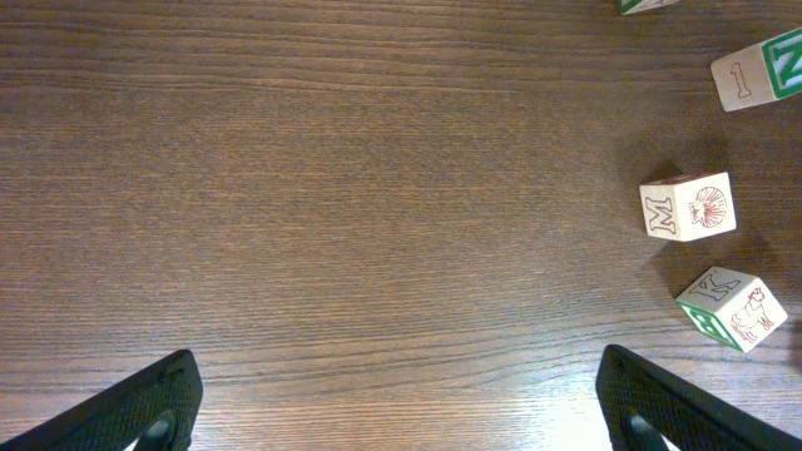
Looking at this frame, how far are the fingertips from the pale wood block located at (731, 306) (cm)? 20.9
